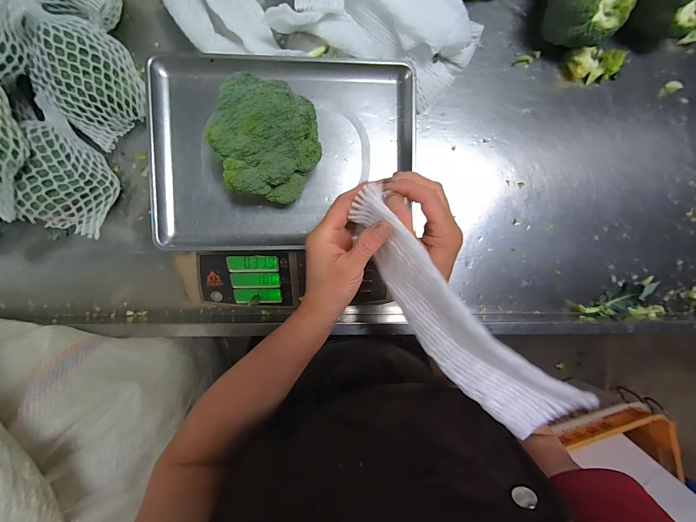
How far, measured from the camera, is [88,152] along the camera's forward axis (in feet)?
1.429

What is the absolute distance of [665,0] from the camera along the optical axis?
458 mm

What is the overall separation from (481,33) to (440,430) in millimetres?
600

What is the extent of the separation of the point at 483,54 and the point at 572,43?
0.433 feet

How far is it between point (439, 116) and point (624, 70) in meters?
0.351

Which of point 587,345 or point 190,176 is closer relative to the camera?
point 190,176

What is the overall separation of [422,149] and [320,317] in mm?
363

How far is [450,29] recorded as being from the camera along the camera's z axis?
1.486ft

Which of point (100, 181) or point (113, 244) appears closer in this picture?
point (100, 181)

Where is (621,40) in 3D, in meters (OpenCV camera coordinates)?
(0.503, -0.405, 0.550)

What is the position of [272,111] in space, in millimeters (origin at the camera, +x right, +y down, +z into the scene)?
(-72, -141, 284)

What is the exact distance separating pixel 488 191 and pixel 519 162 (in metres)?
0.075

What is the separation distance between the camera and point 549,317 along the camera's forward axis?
565 mm

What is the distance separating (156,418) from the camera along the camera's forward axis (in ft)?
1.232

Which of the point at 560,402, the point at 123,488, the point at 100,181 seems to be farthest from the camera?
the point at 100,181

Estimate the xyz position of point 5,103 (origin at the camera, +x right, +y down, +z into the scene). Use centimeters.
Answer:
(-41.0, -18.9, 35.9)

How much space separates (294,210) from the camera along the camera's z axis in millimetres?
403

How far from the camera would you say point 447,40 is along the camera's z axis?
0.455m

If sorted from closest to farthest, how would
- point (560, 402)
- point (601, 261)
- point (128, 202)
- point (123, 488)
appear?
point (560, 402), point (123, 488), point (128, 202), point (601, 261)

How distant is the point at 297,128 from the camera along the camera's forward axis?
307mm

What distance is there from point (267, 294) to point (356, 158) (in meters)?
0.247

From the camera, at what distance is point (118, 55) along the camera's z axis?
425 mm
